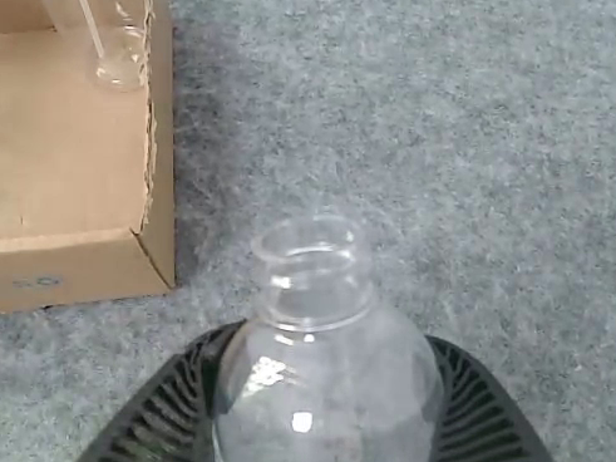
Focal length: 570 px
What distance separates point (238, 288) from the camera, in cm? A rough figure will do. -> 23
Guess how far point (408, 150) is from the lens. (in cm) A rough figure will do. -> 26
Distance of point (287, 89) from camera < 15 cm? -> No.
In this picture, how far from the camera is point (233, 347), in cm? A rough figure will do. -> 12
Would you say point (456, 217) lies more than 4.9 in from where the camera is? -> Yes.
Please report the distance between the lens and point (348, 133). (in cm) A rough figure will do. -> 26
